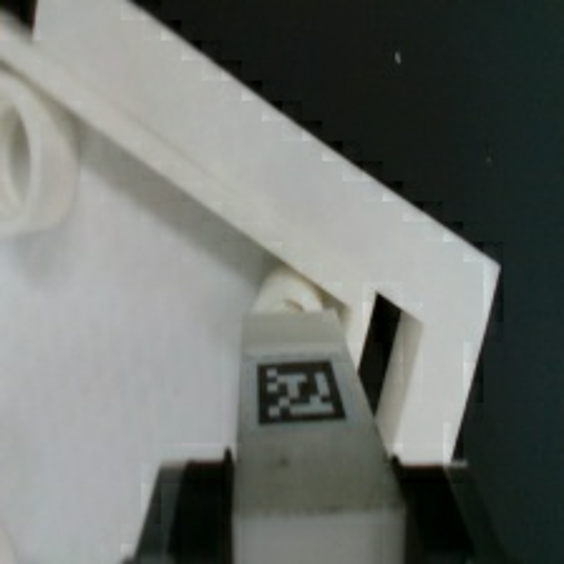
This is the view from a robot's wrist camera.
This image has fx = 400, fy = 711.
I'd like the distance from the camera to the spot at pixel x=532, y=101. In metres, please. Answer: Somewhere near 0.158 metres.
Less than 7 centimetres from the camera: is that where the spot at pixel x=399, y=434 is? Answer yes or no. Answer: No.
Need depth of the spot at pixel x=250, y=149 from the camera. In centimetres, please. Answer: Roughly 13.8 centimetres from the viewpoint.
